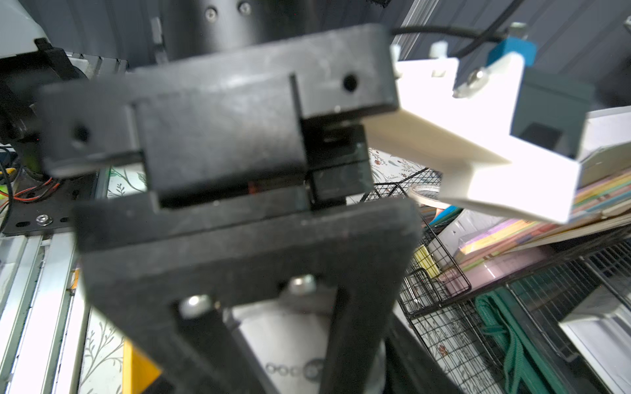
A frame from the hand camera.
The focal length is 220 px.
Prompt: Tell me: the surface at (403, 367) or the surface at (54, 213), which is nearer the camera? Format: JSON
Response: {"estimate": "surface at (403, 367)"}

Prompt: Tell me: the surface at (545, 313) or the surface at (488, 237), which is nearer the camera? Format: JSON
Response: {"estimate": "surface at (545, 313)"}

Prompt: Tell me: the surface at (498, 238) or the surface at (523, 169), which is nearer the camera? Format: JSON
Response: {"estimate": "surface at (523, 169)"}

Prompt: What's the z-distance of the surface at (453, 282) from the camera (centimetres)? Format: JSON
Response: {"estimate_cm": 32.5}

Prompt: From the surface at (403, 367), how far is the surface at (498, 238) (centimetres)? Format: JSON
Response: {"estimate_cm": 28.5}

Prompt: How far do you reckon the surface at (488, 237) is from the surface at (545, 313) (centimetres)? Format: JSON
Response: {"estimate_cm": 8.0}

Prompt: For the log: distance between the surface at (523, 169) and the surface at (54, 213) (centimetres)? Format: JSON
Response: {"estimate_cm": 40.7}

